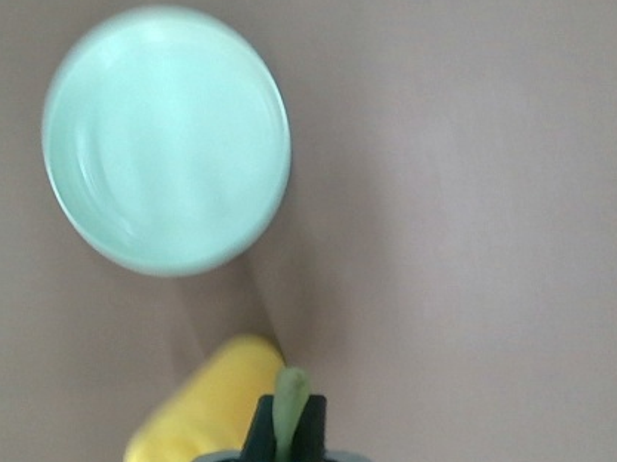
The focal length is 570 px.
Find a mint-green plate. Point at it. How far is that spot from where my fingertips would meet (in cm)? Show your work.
Where the fingertips would meet: pixel (294, 431), depth ≈ 16.4 cm
Mint-green plate: pixel (166, 128), depth ≈ 46.1 cm
Forward = object depth - fingertip depth = 46.1 - 16.4 = 29.7 cm
Right of the fingertips ≈ -12.2 cm
Down from the fingertips ≈ -13.6 cm
Total distance = √(forward² + right² + down²) = √(29.7² + (-12.2)² + (-13.6)²) = 34.9 cm
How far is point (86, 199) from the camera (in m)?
0.47
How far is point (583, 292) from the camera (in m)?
0.44
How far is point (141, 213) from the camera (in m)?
0.47
